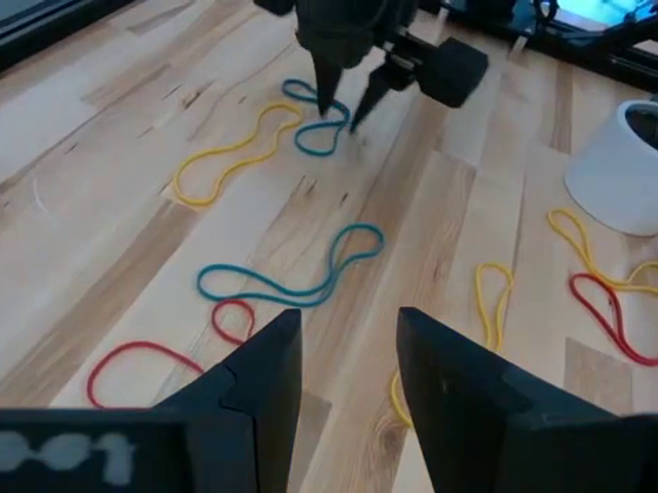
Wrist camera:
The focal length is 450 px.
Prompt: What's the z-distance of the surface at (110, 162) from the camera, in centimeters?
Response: 32.5

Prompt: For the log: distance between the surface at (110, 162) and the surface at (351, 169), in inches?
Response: 7.4

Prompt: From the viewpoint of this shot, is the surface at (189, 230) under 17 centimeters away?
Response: No.

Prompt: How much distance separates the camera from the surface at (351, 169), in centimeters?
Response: 37.4

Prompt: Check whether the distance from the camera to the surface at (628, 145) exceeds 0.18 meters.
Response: Yes.

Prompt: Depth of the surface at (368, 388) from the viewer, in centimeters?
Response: 25.7

